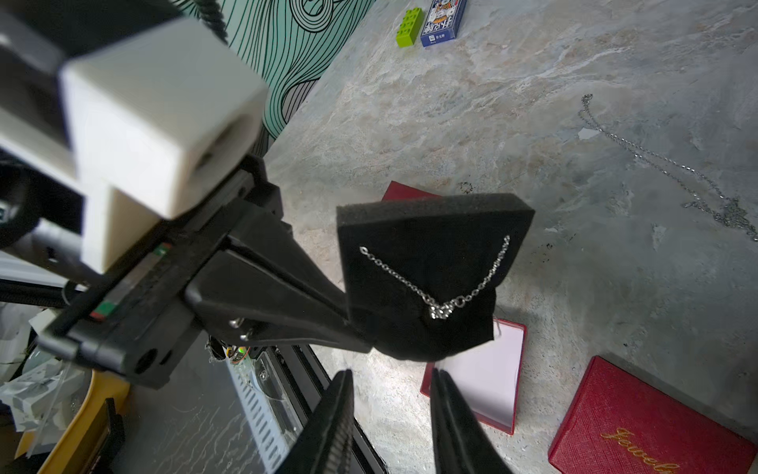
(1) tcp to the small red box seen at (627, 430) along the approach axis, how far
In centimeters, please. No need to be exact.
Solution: Roughly 5 centimeters ahead of the tips.
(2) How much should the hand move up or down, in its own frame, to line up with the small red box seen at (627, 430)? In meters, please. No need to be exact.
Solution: The gripper should go 0.11 meters down.
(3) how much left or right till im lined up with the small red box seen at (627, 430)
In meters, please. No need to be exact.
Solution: It comes to 0.17 meters right.
